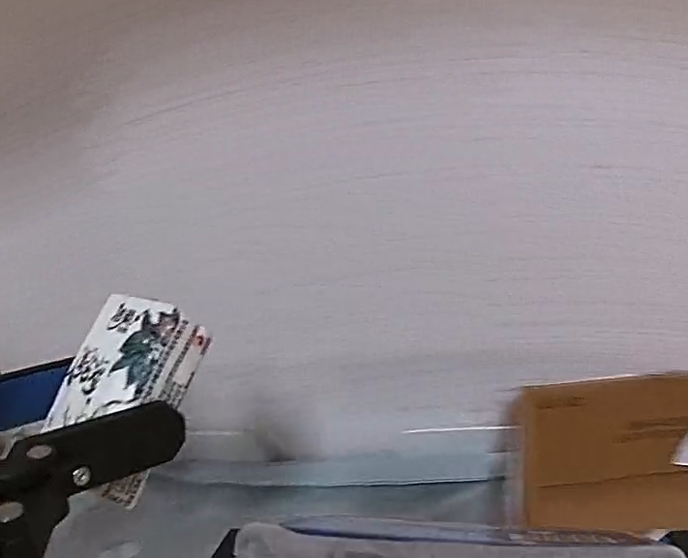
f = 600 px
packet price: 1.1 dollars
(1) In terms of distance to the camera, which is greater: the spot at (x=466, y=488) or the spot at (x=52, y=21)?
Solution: spot at (x=466, y=488)
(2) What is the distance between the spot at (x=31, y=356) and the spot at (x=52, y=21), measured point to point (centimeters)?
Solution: 27.2
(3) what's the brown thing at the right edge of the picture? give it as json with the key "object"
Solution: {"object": "cardboard box"}
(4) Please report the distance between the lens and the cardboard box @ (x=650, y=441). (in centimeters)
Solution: 32.6
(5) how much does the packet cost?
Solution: the packet costs 1.1 dollars.
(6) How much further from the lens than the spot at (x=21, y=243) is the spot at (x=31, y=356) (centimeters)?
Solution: 7.3
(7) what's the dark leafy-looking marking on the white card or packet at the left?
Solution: a dark green plant-like print
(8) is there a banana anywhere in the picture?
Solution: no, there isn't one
